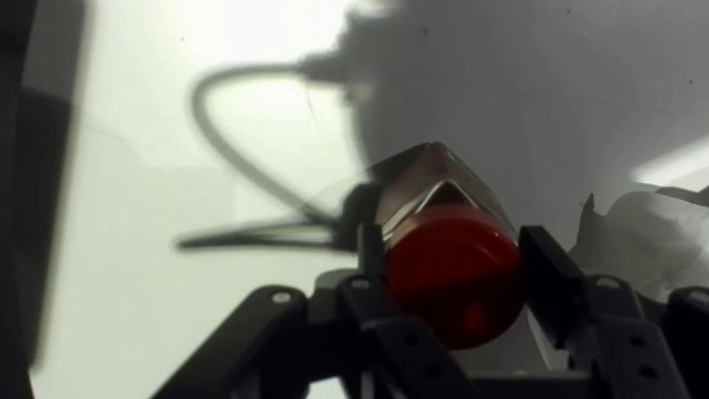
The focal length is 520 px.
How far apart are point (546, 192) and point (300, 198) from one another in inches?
4.89

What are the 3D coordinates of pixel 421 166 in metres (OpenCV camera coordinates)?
(0.029, -0.014, 0.221)

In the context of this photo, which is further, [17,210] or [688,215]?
[17,210]

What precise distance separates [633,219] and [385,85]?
0.13m

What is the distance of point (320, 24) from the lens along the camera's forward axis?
239 millimetres

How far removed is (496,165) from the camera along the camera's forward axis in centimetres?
25.7

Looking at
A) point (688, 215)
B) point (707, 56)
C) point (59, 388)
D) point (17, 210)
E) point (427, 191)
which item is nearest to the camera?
point (427, 191)

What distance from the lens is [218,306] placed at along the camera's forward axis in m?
0.28

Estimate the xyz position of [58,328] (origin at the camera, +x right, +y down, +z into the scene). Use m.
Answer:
(-0.164, 0.072, 0.292)

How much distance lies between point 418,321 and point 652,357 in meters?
0.04

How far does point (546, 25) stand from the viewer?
23.7 cm

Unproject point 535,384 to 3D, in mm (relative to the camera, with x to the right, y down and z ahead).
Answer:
(33, 34, 95)

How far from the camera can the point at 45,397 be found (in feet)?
1.00

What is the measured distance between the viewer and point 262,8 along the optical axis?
237 millimetres

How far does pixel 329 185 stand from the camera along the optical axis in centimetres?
26.2

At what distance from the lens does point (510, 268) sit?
6.13 inches

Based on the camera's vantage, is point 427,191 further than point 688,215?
No

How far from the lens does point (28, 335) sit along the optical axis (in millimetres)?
293

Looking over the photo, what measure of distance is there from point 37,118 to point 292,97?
0.413 feet

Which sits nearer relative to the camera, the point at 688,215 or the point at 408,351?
the point at 408,351

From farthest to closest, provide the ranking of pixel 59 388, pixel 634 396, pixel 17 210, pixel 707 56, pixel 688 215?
pixel 59 388
pixel 17 210
pixel 707 56
pixel 688 215
pixel 634 396

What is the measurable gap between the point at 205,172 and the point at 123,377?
134mm

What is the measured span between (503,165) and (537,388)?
176mm
